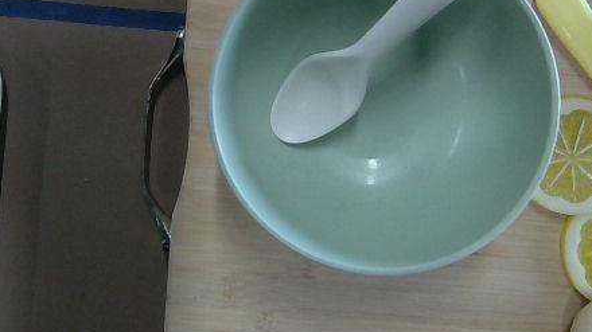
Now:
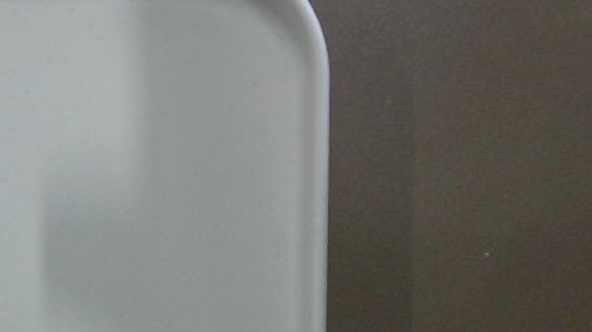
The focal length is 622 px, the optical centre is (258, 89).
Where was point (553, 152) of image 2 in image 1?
[123, 135]
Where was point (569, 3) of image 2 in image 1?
[136, 66]
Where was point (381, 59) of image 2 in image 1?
[48, 85]
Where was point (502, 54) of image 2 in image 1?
[104, 87]
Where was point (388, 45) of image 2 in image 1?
[52, 78]
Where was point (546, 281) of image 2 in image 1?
[114, 193]
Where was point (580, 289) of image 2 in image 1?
[128, 198]
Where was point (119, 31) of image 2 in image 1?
out of view
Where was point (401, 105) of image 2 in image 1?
[56, 107]
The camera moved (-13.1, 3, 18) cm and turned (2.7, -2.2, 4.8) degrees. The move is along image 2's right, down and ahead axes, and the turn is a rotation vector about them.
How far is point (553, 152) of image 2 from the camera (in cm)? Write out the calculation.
Match in image 1: (123, 135)
Lens distortion: small
With the camera's turn undone = (123, 135) rotated by (-2.7, 2.2, -4.8) degrees = (153, 174)
Disparity in x = 153 - 553 = -400 px
Pixels from centre = 153 - 258 = -105 px
Depth = (focal length * move right - pixels from centre * move ahead) / disparity = (622 * (-13.1) - (-105) * 18) / (-400) = (-8148.2 - (-1890)) / (-400) = -6258.2 / (-400) = 15.6 cm
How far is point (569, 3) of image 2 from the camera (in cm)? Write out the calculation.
Match in image 1: (136, 66)
Lens distortion: small
With the camera's turn undone = (136, 66) rotated by (-2.7, 2.2, -4.8) degrees = (160, 105)
Disparity in x = 160 - 569 = -409 px
Pixels from centre = 160 - 258 = -98 px
Depth = (focal length * move right - pixels from centre * move ahead) / disparity = (622 * (-13.1) - (-98) * 18) / (-409) = (-8148.2 - (-1764)) / (-409) = -6384.2 / (-409) = 15.6 cm
